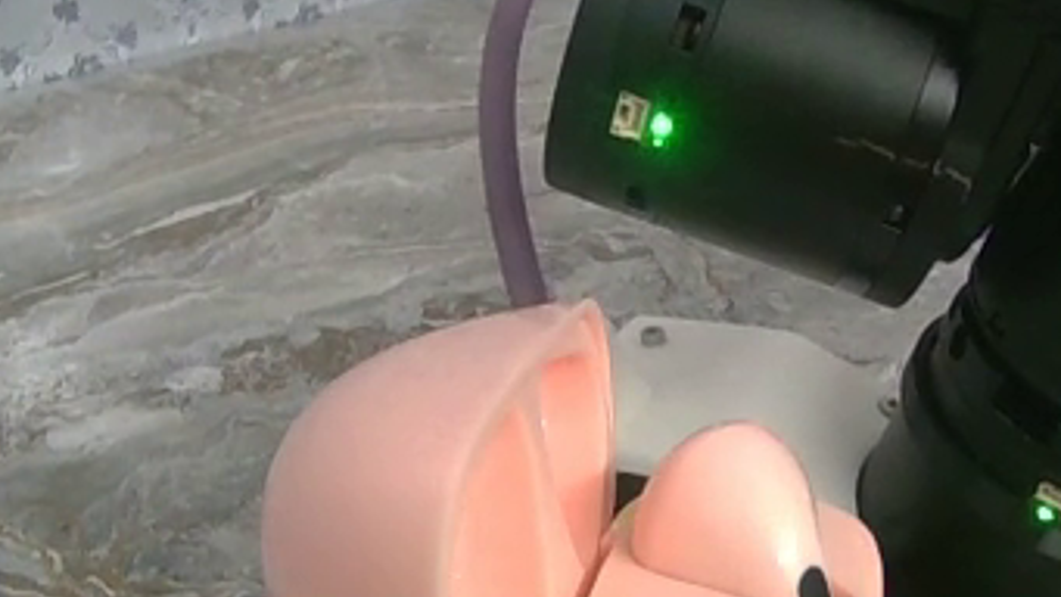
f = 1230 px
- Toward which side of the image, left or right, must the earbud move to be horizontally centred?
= left
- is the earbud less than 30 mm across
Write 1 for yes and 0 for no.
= 1
